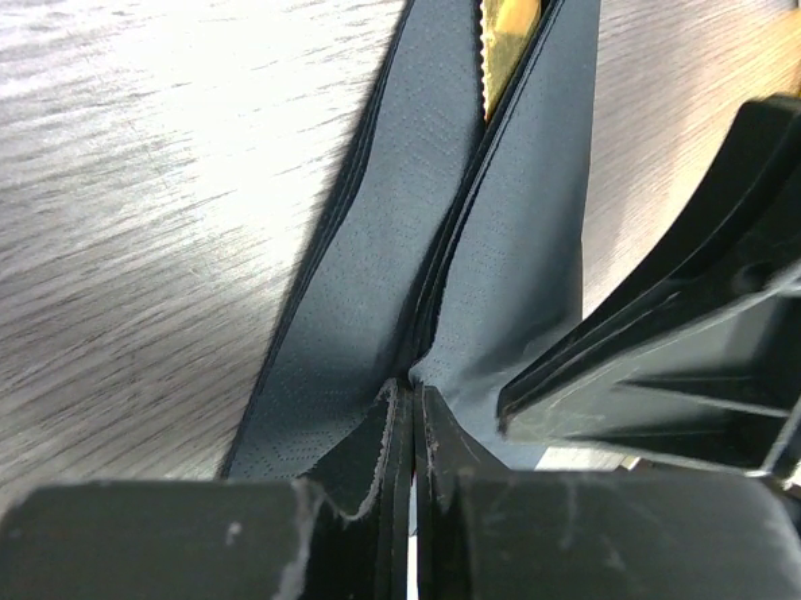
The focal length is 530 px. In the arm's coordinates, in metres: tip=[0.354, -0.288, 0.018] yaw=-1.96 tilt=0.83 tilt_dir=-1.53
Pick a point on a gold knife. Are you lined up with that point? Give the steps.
Gold knife: pixel (509, 20)
Going straight down, the gripper lands at: (402, 386)
Gap right in the picture ≈ 0.032 m
Gap up in the picture ≈ 0.090 m
Picture right, in the arm's axes = (cos(yaw), sin(yaw)) = (cos(-1.96), sin(-1.96)) = (-0.379, -0.925)
Picture up, in the arm's axes = (-sin(yaw), cos(yaw)) = (0.925, -0.379)
Move = gap right × picture right + gap up × picture up = 0.032 × (-0.379, -0.925) + 0.090 × (0.925, -0.379) = (0.071, -0.064) m
Goal = tip + move = (0.354, -0.288) + (0.071, -0.064) = (0.425, -0.352) m
Length of the move = √(0.071² + (-0.064)²) = 0.096 m
Lined up (within 0.02 m)? 0.096 ≥ 0.02, so no
